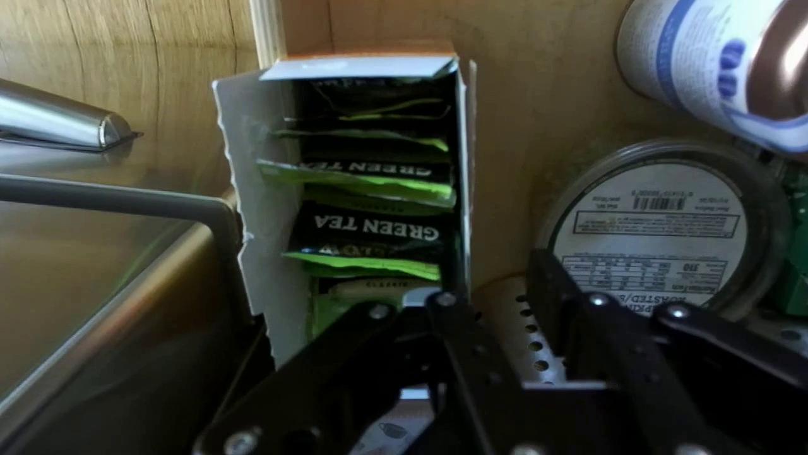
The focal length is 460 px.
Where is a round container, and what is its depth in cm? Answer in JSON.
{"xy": [666, 231], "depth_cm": 23.2}
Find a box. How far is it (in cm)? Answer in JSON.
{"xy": [254, 93], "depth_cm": 15.9}
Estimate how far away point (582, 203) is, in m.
0.227
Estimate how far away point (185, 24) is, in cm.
77.0
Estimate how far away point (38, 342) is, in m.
0.140
